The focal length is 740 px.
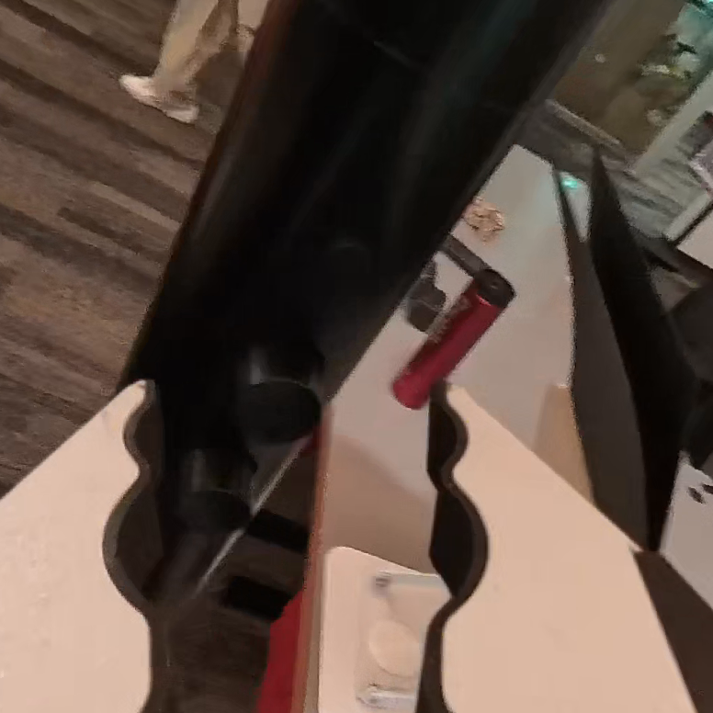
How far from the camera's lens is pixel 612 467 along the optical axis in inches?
18.62

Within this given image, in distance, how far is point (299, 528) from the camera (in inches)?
68.21

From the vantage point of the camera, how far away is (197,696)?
1.327 meters

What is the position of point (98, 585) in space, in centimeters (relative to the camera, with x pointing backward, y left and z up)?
(-8.1, 3.0, -2.7)

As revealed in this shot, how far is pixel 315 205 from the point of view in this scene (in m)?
0.132

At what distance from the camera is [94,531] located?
89 mm

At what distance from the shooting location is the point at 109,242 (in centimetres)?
219.2

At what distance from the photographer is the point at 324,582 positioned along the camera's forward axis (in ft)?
2.514

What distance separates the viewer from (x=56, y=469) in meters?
0.100

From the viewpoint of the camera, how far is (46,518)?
0.090 metres
